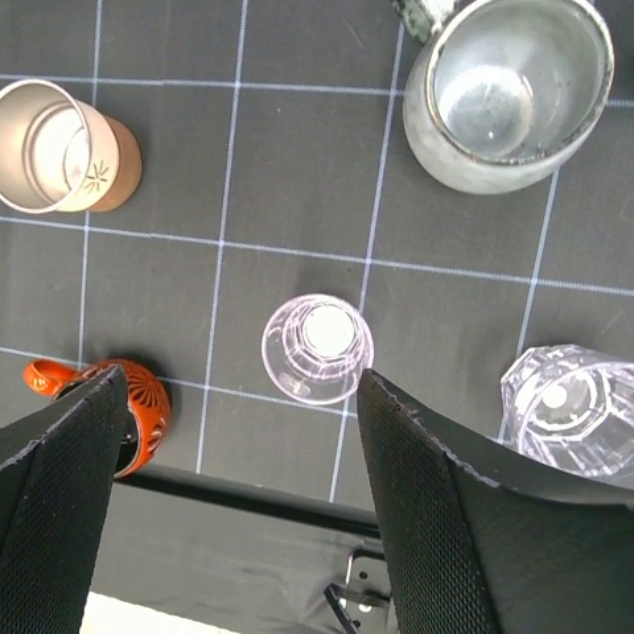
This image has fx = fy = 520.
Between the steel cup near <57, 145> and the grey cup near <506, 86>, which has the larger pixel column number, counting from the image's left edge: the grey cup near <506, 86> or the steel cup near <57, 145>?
The grey cup.

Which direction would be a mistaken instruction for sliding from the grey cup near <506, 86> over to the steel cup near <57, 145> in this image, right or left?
Right.

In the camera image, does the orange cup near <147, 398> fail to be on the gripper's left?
No.

